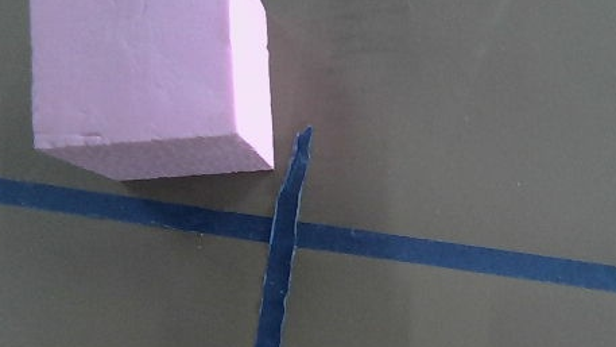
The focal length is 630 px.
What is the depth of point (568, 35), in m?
0.25
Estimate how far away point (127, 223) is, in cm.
23.9
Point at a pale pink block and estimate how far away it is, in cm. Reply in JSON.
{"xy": [150, 39], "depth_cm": 18.5}
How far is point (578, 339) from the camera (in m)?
0.24
